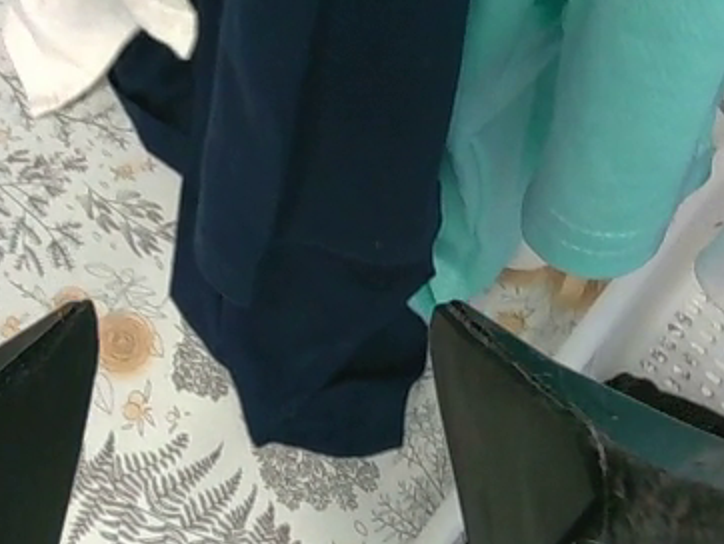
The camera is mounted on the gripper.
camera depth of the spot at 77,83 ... 21 inches
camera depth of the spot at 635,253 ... 8 inches
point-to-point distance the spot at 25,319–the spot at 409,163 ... 13 inches
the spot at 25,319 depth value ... 19 inches
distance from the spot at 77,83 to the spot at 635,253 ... 17 inches
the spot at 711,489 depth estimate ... 3 inches
